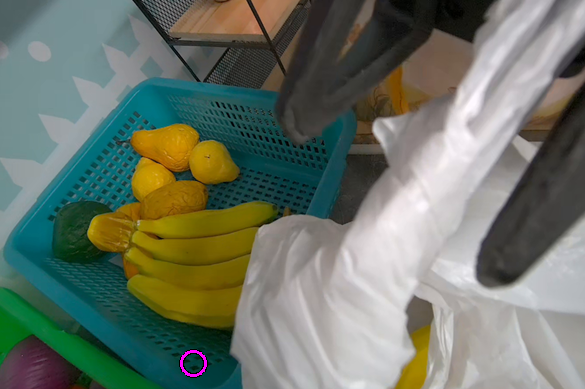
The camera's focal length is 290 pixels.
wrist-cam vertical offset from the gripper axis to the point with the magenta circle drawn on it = Down: 0.13 meters.
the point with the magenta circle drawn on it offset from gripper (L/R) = Left: 0.10 meters.
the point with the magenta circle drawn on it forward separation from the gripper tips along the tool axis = 0.08 meters.
